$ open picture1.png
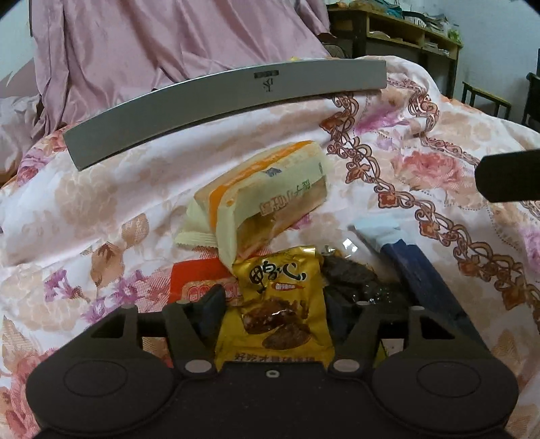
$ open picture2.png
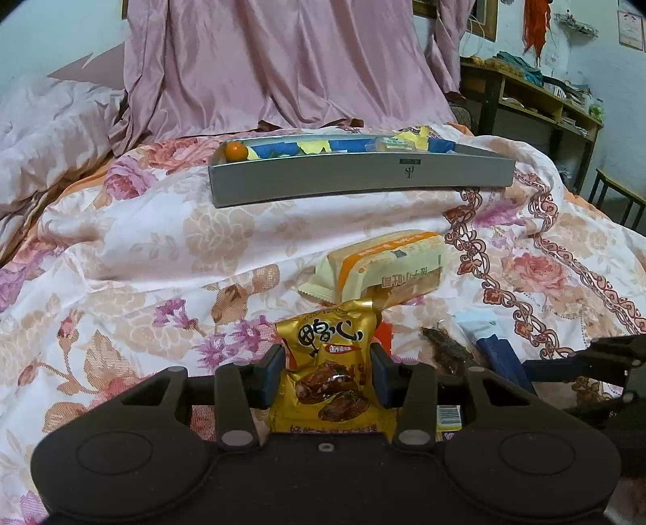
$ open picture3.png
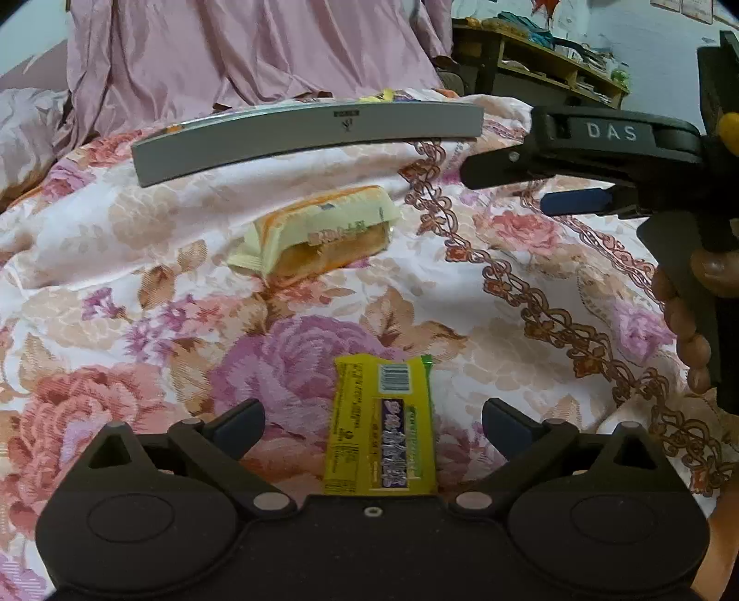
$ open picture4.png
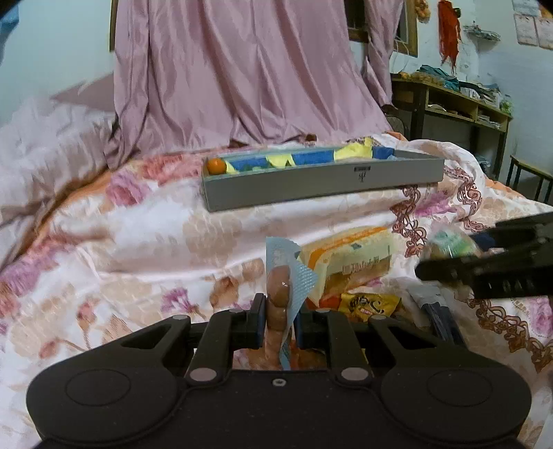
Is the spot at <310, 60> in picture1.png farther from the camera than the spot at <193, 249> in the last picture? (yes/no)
no

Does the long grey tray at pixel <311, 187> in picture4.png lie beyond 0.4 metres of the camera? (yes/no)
no

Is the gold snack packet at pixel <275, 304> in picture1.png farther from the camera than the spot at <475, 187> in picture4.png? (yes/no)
no

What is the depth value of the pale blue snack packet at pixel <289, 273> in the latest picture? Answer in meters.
0.123

